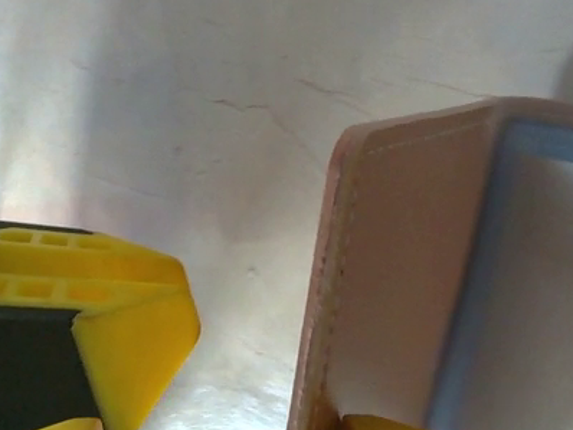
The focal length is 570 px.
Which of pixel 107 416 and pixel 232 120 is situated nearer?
pixel 107 416

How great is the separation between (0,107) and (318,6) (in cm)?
27.1

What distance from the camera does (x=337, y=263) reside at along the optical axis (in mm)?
82

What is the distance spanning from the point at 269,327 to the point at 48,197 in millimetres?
188

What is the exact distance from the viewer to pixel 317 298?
0.083 m

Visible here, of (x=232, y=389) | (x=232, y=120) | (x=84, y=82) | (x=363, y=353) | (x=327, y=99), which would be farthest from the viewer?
(x=84, y=82)

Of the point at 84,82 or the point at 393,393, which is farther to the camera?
the point at 84,82

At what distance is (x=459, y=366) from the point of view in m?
0.154

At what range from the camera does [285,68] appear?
185 mm

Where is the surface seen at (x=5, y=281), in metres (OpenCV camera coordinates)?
(-0.067, 0.016, 0.128)

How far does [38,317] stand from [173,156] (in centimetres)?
12.9

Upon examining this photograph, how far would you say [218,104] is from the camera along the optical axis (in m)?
0.210

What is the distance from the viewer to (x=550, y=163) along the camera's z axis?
133 mm

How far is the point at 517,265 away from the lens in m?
0.141

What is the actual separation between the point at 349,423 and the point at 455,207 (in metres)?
0.053

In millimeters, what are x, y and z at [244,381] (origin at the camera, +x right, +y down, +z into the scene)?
(-17, 68, 226)

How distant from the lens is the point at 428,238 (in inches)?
4.36

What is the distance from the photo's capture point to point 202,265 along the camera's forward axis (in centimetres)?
23.3

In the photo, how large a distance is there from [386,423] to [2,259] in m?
0.118

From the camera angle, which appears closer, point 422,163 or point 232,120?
point 422,163

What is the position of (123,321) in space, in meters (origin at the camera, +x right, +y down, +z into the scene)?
(-0.037, 0.024, 0.125)

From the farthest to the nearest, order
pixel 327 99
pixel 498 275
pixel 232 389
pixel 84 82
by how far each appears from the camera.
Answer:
1. pixel 84 82
2. pixel 232 389
3. pixel 327 99
4. pixel 498 275

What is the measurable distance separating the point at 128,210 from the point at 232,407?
10.3 cm
